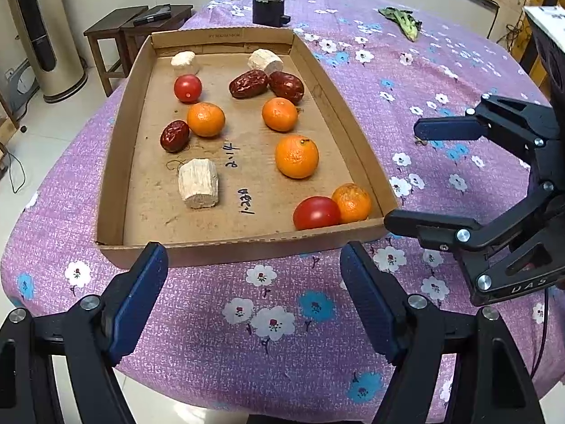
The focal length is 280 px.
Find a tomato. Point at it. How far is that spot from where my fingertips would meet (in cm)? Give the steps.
Where the fingertips would meet: at (252, 244), depth ≈ 13.1 cm
Tomato: at (316, 212), depth ≈ 18.1 cm
Ahead = object depth - fingertip depth = 18.1 - 13.1 = 5.0 cm
Right of the fingertips ≈ 4.2 cm
Down from the fingertips ≈ -0.7 cm
Distance = sqrt(ahead^2 + right^2 + down^2) = sqrt(5.0^2 + 4.2^2 + (-0.7)^2) = 6.6 cm
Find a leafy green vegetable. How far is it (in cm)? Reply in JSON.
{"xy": [403, 18], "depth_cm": 52.0}
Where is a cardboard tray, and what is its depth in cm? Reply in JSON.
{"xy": [143, 208], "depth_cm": 20.2}
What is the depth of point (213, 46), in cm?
35.6
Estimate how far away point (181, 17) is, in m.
1.288
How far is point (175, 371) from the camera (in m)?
0.135
